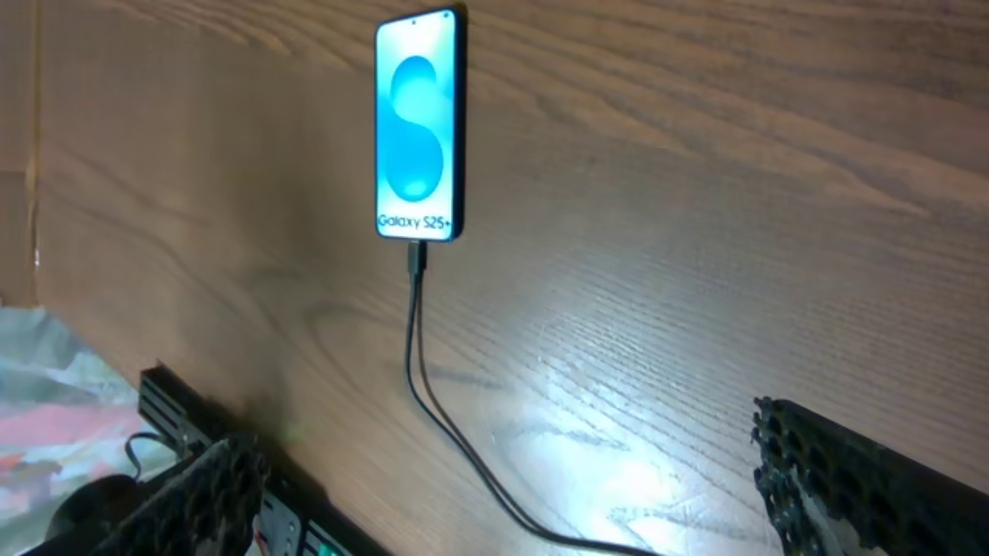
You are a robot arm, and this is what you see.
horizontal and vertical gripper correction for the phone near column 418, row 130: 0.053m left, 0.017m up
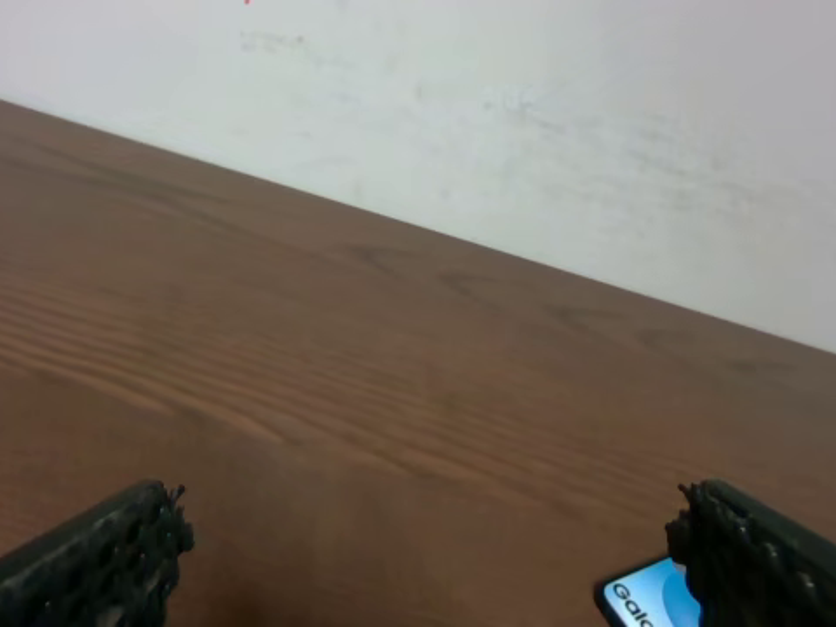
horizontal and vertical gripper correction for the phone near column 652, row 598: 0.117m right, 0.187m down
